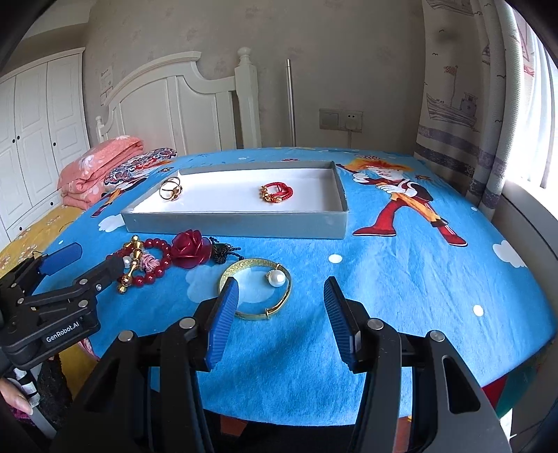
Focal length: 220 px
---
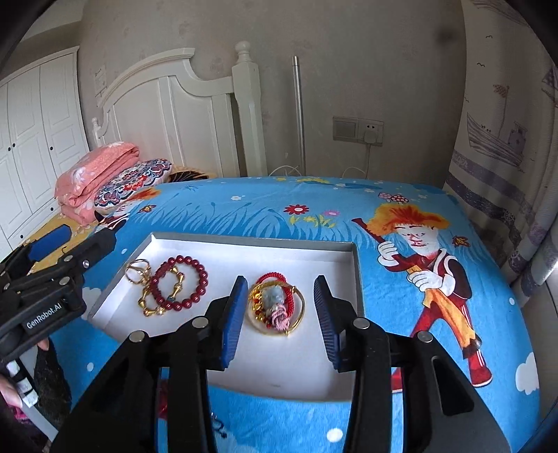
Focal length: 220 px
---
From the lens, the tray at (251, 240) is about 26.2cm away.
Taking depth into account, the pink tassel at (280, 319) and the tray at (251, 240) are 11.1cm apart.
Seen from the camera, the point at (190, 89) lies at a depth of 71.2cm.
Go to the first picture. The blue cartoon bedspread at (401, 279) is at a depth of 16.3cm.
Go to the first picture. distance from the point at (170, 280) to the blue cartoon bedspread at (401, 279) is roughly 21.0cm
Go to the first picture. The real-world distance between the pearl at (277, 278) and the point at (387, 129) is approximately 83.3cm.
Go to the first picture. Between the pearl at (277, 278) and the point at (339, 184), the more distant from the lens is the point at (339, 184).
